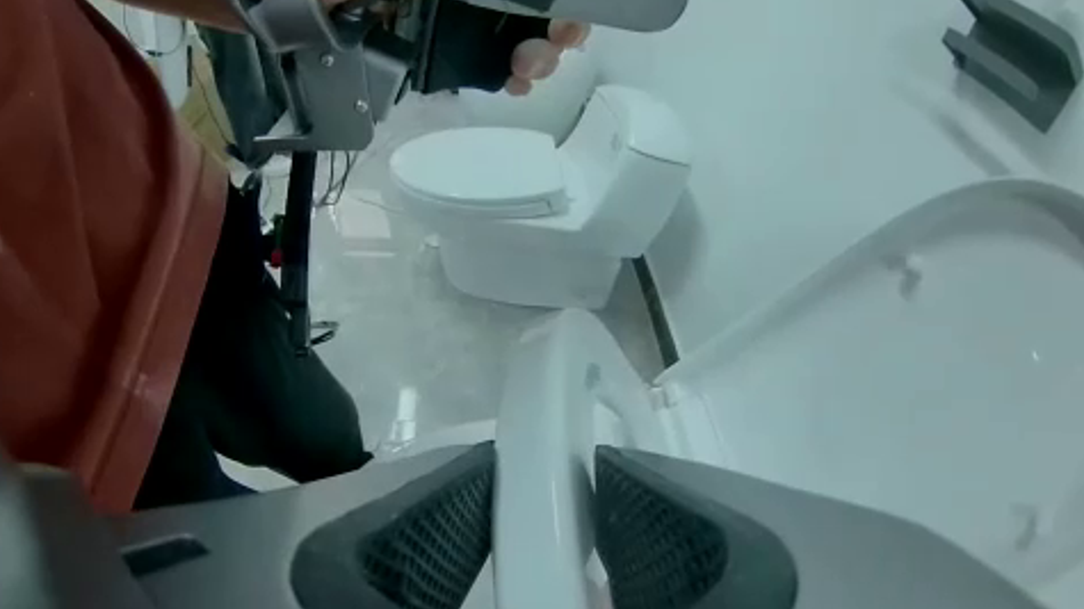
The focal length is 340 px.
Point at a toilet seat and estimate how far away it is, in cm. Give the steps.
Pixel: (466, 169)
Endpoints: (393, 173), (562, 173)
Size in the image = 562 - 393 = 169 px
Physical size ≈ 39.0 cm
Depth = focal length × physical size / size in the image = 340 × 39.0 / 169 = 78.5 cm
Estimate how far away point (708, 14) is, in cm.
79.0
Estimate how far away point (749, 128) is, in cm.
69.5
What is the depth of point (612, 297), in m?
1.183
